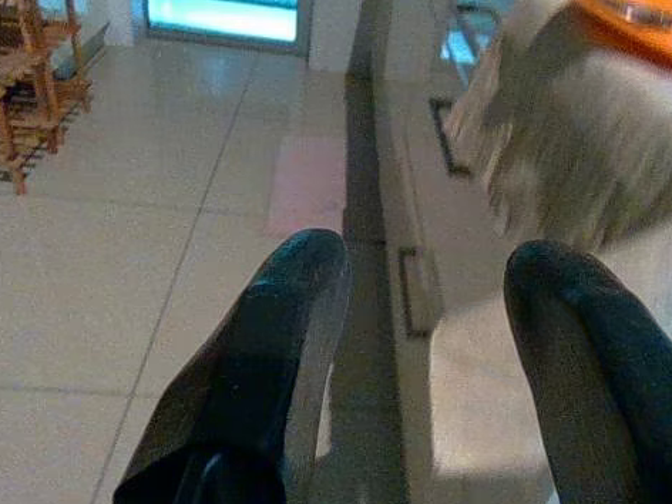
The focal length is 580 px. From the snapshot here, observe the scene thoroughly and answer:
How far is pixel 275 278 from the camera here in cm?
8.0

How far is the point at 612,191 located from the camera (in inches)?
10.76

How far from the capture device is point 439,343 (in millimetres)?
246

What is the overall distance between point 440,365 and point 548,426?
155 mm

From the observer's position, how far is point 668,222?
0.22 metres

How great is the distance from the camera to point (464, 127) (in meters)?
0.49

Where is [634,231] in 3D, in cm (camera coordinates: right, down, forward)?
(13.7, -0.9, 25.4)

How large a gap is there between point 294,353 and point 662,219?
22.3 centimetres

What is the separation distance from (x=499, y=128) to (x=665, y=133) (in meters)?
0.18

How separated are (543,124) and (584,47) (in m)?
0.05

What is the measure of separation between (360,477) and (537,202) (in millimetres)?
697

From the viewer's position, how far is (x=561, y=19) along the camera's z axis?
0.37 m

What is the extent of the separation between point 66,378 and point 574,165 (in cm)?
94.6

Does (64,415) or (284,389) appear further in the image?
(64,415)

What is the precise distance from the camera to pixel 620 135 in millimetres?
275

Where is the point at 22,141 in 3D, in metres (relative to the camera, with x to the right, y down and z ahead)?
(-0.741, -0.264, 1.413)

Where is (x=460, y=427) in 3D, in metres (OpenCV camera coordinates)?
(0.049, 0.069, 0.228)

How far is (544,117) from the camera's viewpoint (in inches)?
14.08

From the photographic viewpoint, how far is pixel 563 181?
0.32 m
